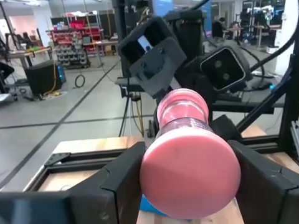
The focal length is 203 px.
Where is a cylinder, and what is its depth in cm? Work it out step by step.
Pixel: (189, 163)
Edges: (140, 181), (219, 137)
Size in pixels = √((219 - 140)² + (181 - 137)²) = 90 px
Actual size ≈ 3.8 cm
Depth = focal length × actual size / size in pixels = 203 × 3.8 / 90 = 8.6 cm
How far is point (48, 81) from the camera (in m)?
3.90
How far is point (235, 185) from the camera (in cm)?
8.3
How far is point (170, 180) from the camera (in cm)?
8.2
